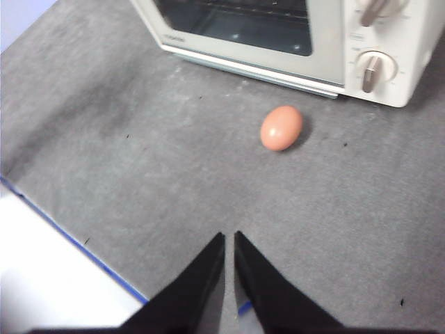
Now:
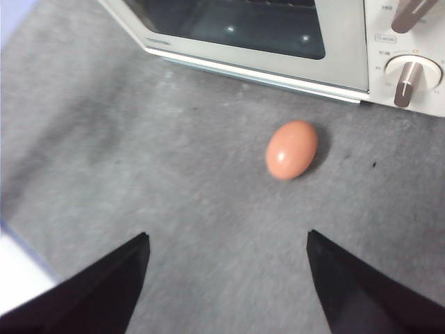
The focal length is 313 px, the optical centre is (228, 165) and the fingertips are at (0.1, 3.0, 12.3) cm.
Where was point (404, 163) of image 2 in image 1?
[368, 144]
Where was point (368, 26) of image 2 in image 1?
[344, 27]
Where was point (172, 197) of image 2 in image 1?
[175, 165]
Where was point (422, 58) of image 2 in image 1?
[382, 54]
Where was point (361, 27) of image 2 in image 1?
[340, 28]
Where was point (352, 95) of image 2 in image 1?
[331, 89]
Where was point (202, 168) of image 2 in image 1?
[204, 143]
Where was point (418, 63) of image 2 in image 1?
[380, 57]
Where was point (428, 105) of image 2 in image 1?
[387, 95]
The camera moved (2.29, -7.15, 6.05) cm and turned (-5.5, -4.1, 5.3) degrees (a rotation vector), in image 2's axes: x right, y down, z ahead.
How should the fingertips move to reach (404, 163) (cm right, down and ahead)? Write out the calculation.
Match in image 1: (368, 144)
Lens distortion: small
Corrected for the turn = (368, 144) rotated by (5.5, 4.1, -5.3) degrees = (394, 98)
Parallax in y = 98 - 163 = -65 px
Pixels from centre = 98 - 165 = -67 px
Depth = (focal length * move down - pixels from centre * move ahead) / parallax = (313 * (-7.15) - (-67) * 6.05) / (-65) = (-2237.95 - (-405.35)) / (-65) = -1832.6 / (-65) = 28.2 cm
Right of the camera = (x - centre x) * depth / focal length = (404 - 228) * 28.2 / 313 = 15.9 cm
Down from the camera = (y - centre y) * depth / focal length = (163 - 165) * 28.2 / 313 = -0.2 cm
Offset = (right, down, depth) - fingertips = (15.9, -0.2, 28.2) - (0.1, 3.0, 12.3) = (15.8, -3.2, 15.9) cm
Would closing now pinch that exact spot? no
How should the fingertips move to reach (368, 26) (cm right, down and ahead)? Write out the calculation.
Match in image 1: (344, 27)
Lens distortion: small
Corrected for the turn = (344, 27) rotated by (5.5, 4.1, -5.3) degrees = (361, -28)
Parallax in y = -28 - 26 = -54 px
Pixels from centre = -28 - 165 = -193 px
Depth = (focal length * move down - pixels from centre * move ahead) / parallax = (313 * (-7.15) - (-193) * 6.05) / (-54) = (-2237.95 - (-1167.65)) / (-54) = -1070.3 / (-54) = 19.8 cm
Right of the camera = (x - centre x) * depth / focal length = (368 - 228) * 19.8 / 313 = 8.9 cm
Down from the camera = (y - centre y) * depth / focal length = (26 - 165) * 19.8 / 313 = -8.8 cm
Offset = (right, down, depth) - fingertips = (8.9, -8.8, 19.8) - (0.1, 3.0, 12.3) = (8.8, -11.8, 7.5) cm
Would closing now pinch that exact spot? no
